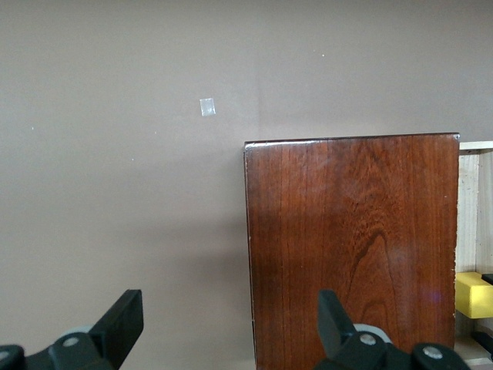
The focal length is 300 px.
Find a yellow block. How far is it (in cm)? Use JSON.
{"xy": [473, 290], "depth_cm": 41.3}
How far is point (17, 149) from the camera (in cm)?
53.0
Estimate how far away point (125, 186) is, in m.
0.546
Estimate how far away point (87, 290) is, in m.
0.563
